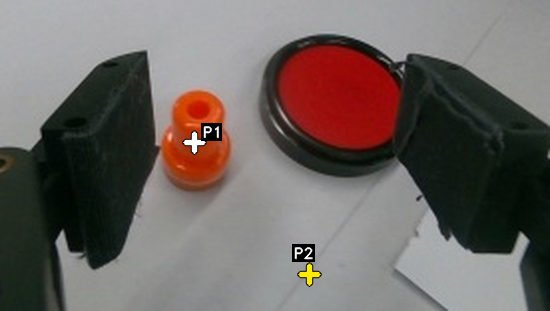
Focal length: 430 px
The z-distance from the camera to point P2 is 15.6 centimeters.
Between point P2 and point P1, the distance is 6.1 centimeters.
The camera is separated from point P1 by 14.4 centimeters.
